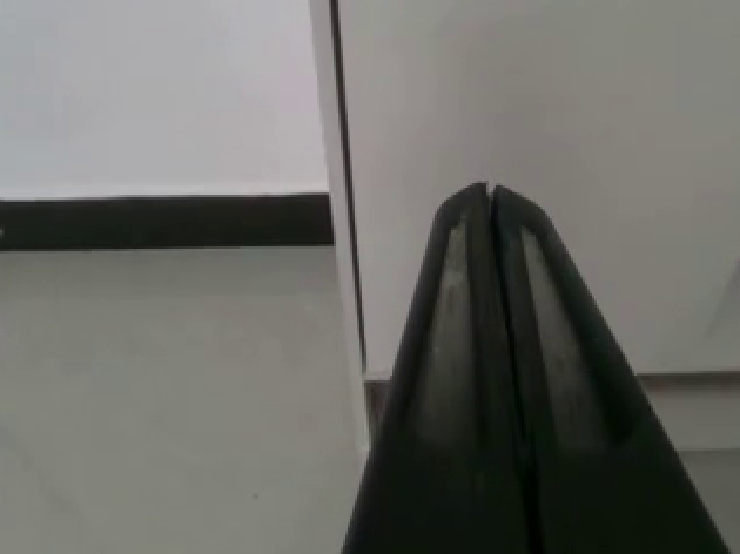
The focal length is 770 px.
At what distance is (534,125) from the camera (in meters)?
0.367

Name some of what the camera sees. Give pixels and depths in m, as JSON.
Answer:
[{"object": "closed door", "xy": [621, 48], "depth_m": 0.336}]

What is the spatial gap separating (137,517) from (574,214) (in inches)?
16.70

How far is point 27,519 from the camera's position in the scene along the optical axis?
0.630 metres

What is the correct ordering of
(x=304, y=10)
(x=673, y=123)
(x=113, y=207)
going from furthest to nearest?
(x=113, y=207) → (x=304, y=10) → (x=673, y=123)

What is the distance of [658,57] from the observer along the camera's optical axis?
0.340 metres

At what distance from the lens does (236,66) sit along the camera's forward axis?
2.133 ft

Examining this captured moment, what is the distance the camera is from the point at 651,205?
0.413 metres

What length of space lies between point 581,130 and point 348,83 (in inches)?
4.61

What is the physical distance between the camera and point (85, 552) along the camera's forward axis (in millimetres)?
610

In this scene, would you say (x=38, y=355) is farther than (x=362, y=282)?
Yes

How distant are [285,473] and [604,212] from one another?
14.17 inches

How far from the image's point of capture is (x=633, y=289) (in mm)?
468

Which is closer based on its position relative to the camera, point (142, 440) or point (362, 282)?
point (362, 282)

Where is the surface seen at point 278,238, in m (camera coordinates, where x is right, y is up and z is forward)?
(-0.092, 0.040, 0.785)

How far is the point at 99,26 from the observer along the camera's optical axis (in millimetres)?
626

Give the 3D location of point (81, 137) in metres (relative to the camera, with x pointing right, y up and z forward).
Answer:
(-0.260, 0.127, 0.708)

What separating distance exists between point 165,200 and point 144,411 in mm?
202
